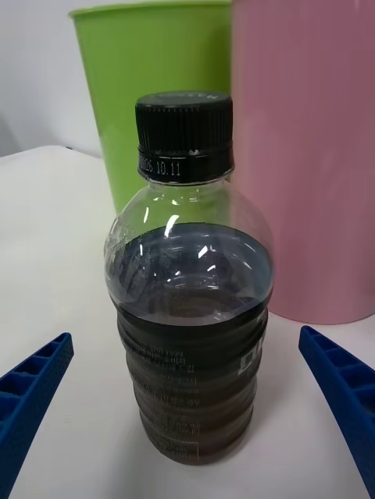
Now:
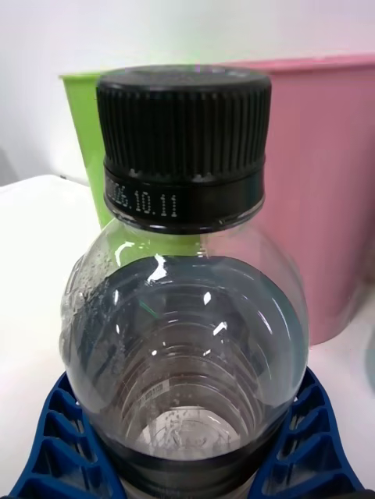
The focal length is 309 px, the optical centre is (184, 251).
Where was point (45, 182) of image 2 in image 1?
[50, 153]
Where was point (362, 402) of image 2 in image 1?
out of view
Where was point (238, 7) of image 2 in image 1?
out of view
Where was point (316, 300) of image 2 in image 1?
[360, 269]
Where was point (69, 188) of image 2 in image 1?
[75, 158]
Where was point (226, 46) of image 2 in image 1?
out of view
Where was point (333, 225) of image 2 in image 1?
out of view
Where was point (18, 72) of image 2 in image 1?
[20, 31]
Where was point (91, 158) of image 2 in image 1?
[102, 111]
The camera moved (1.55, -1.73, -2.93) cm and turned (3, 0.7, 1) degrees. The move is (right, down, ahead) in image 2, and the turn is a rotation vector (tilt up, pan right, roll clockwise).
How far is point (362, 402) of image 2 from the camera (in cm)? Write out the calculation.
Same point in image 1: out of view, so can't triangulate
Depth ≈ 22.6 cm
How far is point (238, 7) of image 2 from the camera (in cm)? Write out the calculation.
Same point in image 1: out of view, so can't triangulate
Depth ≈ 31.3 cm
